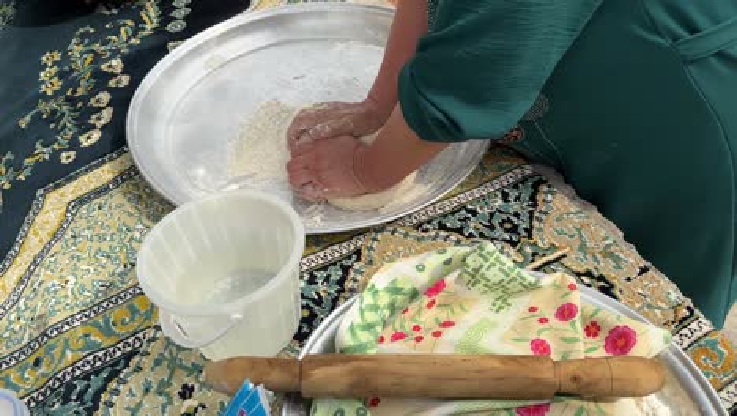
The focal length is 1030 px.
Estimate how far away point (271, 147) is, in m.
1.41
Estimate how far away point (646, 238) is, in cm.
137.4
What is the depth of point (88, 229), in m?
1.30
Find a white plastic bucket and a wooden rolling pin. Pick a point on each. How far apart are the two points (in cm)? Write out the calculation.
White plastic bucket: at (225, 274), depth: about 114.6 cm
Wooden rolling pin: at (441, 377), depth: about 99.3 cm
Gap across the image: about 24.5 cm
Depth gap = 114.6 - 99.3 = 15.3 cm
Distance = sqrt(gap across the image^2 + depth gap^2) = sqrt(24.5^2 + 15.3^2) = 28.9 cm
